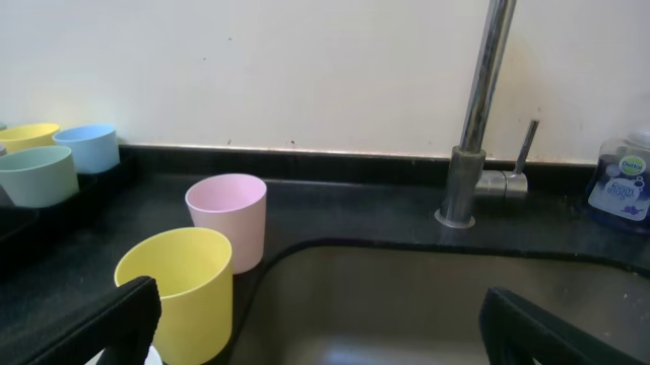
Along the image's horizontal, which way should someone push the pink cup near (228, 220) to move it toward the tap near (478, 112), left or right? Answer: Right.
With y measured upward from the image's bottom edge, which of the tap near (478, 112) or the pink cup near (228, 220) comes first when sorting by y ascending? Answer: The pink cup.
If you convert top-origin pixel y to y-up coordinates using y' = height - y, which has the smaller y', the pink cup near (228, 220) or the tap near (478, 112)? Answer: The pink cup.
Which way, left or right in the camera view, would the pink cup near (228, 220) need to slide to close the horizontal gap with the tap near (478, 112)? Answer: Right.
